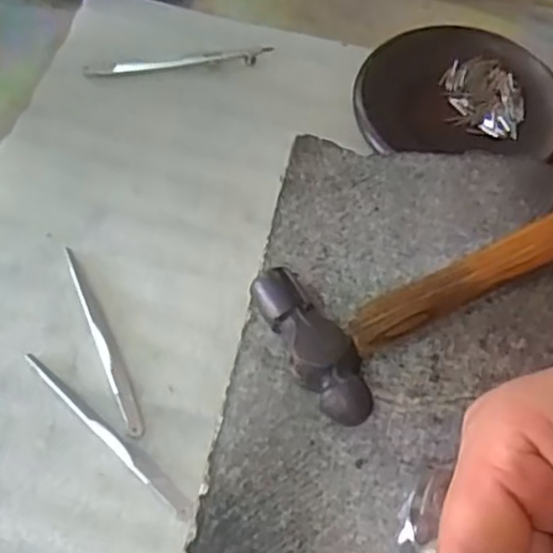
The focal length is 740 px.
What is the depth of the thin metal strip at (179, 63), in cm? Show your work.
Edge pixels: (83, 73), (271, 52)
True size: about 10.9 cm
Size in pixels = sqrt((271 - 83)^2 + (73 - 52)^2) = 189 px
Depth = focal length * true size / size in pixels = 740 * 10.9 / 189 = 42.7 cm
